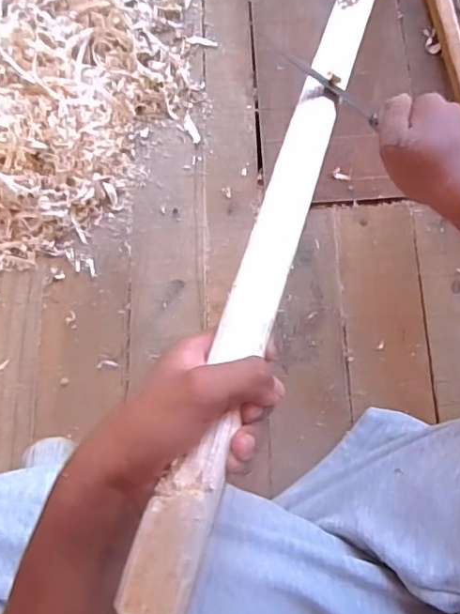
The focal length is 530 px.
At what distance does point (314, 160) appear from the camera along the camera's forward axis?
0.373 m

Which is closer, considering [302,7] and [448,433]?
[448,433]

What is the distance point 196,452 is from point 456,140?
28.6 cm

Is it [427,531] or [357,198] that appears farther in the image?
[357,198]

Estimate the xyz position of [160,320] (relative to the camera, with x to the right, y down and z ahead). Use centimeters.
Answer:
(-7.4, 1.3, 59.0)

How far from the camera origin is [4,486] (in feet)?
1.268

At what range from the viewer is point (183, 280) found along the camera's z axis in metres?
0.591

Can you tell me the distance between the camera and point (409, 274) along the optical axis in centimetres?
57.0

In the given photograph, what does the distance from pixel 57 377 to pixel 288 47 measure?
47.9 cm

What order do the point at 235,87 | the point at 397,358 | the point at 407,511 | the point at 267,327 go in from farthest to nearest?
the point at 235,87, the point at 397,358, the point at 407,511, the point at 267,327

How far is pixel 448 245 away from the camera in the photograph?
571mm

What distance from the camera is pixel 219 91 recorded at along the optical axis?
64.8cm

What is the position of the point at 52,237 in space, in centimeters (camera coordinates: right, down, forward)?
(-19.6, -8.1, 61.1)

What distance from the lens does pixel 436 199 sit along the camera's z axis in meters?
0.376

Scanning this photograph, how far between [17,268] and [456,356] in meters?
0.490

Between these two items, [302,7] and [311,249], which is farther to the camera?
[302,7]

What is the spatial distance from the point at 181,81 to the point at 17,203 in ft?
0.796

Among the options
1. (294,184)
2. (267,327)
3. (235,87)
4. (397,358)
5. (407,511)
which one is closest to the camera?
(267,327)

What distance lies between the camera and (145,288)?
0.597m

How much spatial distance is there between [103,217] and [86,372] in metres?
0.177

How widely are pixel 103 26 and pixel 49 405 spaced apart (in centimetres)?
44.7

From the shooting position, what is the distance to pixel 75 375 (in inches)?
22.76

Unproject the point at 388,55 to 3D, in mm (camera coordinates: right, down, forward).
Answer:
(202, -320, 635)
